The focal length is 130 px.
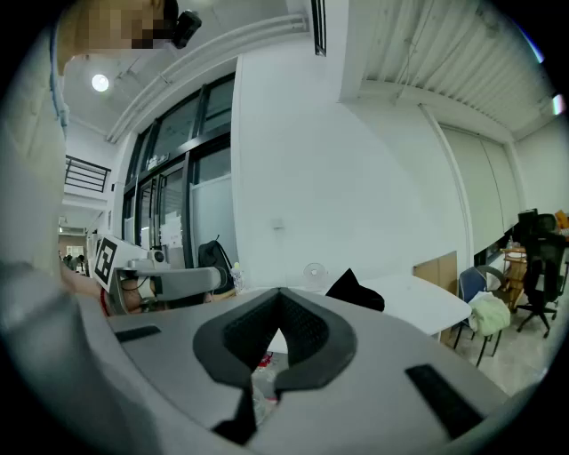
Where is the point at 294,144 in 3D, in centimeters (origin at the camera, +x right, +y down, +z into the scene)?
(10.7, -71.8, 109.8)

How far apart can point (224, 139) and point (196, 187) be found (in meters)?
0.796

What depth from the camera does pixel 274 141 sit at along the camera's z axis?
113.7 centimetres

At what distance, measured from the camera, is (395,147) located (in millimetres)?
935

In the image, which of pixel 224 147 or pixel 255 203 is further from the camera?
pixel 224 147

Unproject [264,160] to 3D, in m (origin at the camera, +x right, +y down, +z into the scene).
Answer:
(-0.166, -0.579, 1.140)

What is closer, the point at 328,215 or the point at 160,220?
the point at 328,215

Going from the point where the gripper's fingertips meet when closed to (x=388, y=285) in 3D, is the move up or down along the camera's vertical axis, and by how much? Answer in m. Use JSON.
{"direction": "down", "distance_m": 0.303}

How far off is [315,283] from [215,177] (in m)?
1.778

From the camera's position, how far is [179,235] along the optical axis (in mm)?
1650

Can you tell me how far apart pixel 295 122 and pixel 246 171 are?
678mm

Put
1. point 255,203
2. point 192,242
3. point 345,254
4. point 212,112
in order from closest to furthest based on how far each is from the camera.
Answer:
point 345,254 < point 255,203 < point 192,242 < point 212,112

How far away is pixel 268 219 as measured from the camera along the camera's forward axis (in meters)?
1.095

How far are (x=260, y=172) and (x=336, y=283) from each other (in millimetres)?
1025

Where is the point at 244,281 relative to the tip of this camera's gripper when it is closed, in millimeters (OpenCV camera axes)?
(-320, 439, 981)

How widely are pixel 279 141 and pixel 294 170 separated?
33.7 centimetres

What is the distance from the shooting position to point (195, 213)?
1.670 metres

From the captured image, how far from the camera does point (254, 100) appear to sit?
4.067 feet

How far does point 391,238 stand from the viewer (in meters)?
0.901

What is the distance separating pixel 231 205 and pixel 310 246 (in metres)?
1.050

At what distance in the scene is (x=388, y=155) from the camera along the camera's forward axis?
0.945 meters

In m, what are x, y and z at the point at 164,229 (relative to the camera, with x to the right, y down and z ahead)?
(-1.879, 0.085, 1.739)

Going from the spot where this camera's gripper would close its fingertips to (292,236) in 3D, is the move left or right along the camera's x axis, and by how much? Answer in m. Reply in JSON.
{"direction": "right", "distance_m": 0.086}

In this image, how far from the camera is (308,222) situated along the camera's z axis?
3.384 ft

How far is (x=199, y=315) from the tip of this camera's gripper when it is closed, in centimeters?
6.2

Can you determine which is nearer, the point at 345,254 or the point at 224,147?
the point at 345,254

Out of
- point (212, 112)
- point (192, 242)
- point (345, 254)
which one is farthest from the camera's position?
point (212, 112)
